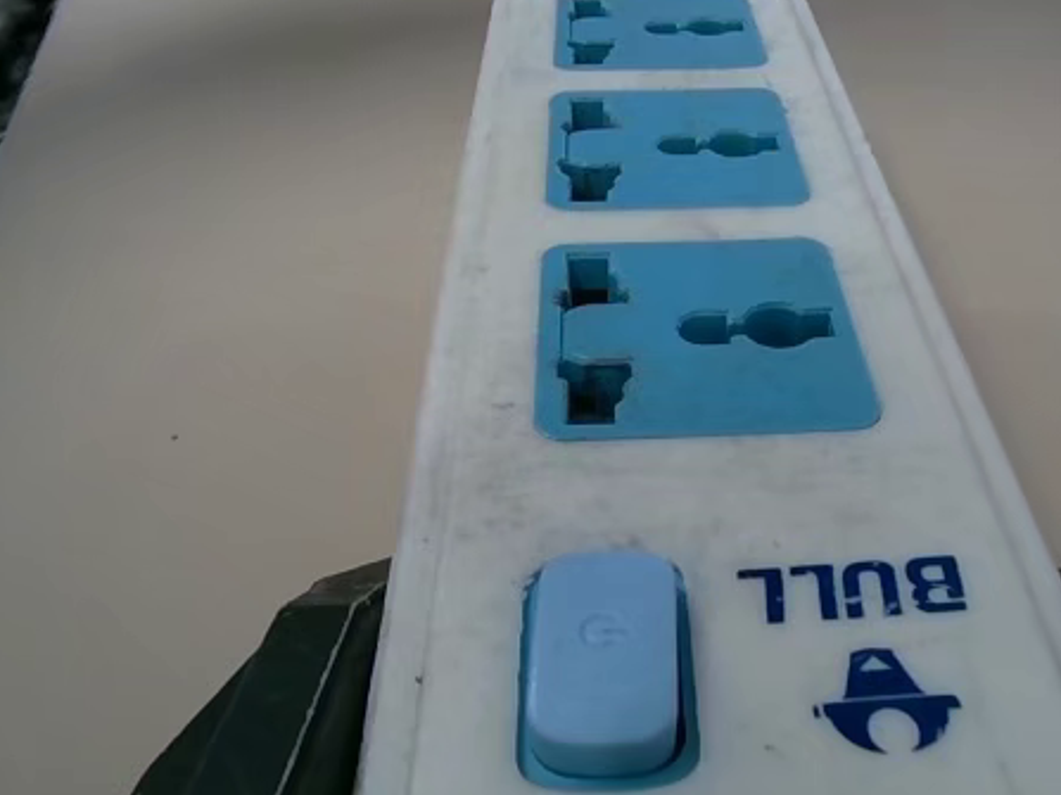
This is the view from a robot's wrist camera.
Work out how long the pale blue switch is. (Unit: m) Around 0.016 metres
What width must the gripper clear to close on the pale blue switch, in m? Around 0.011 metres
